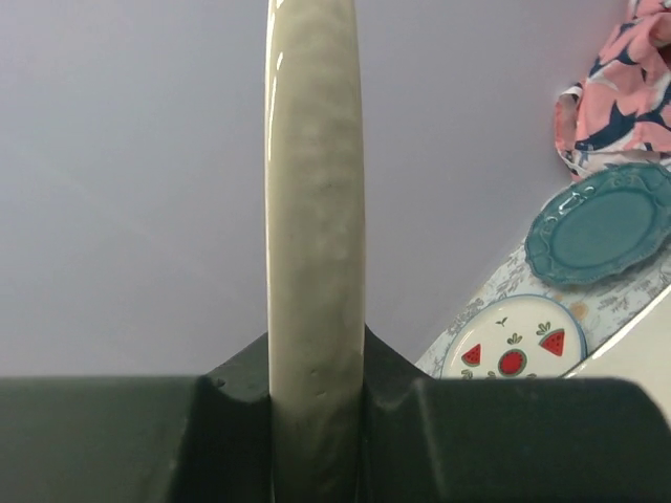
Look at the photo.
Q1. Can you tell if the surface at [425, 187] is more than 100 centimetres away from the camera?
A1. nope

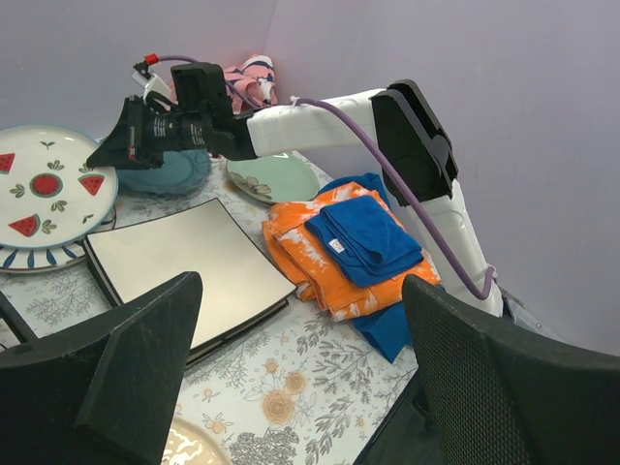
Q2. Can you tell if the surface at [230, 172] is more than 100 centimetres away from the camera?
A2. nope

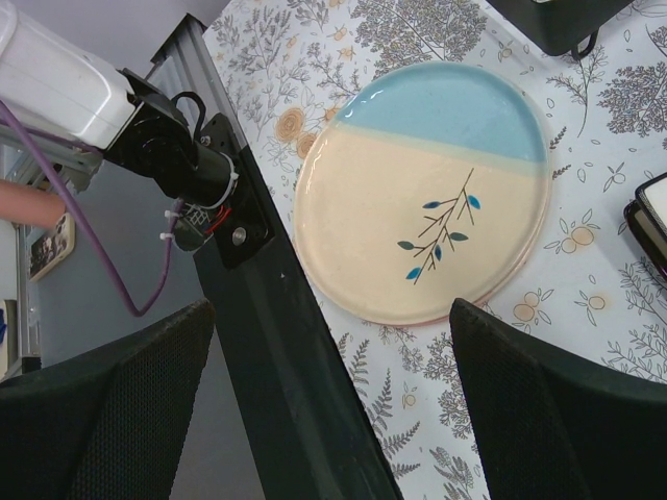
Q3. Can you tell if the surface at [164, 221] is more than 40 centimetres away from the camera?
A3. yep

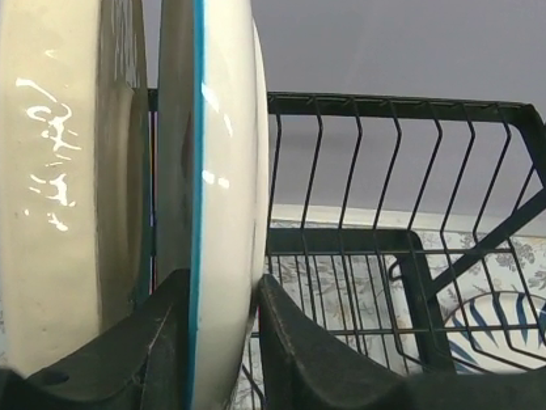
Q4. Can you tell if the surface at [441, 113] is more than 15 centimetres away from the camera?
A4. yep

